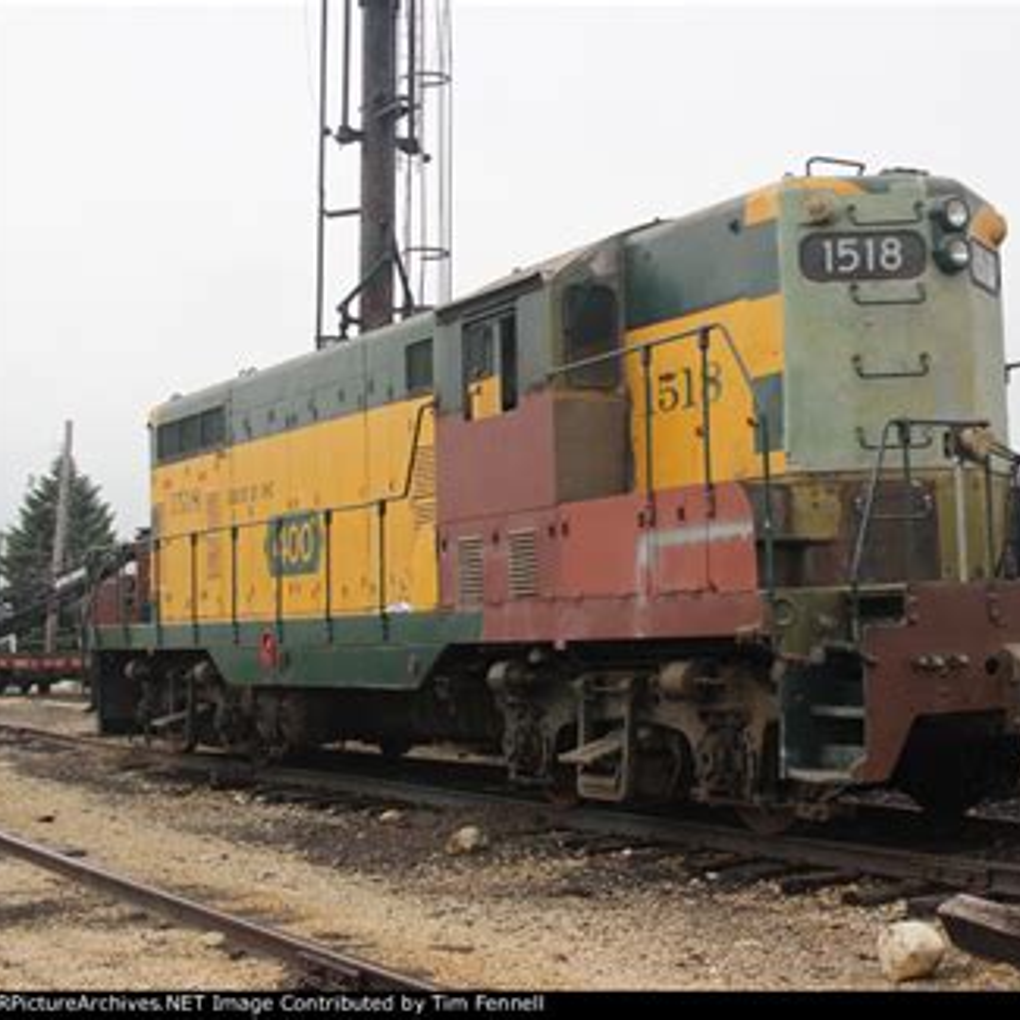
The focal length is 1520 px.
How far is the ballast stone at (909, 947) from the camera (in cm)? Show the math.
Edge pixels: (877, 946), (949, 946)
Physical size ~ 25.4 cm
Size in the image = 949 - 877 = 72 px
Depth = focal length * physical size / size in the image = 1520 * 25.4 / 72 = 536.2 cm
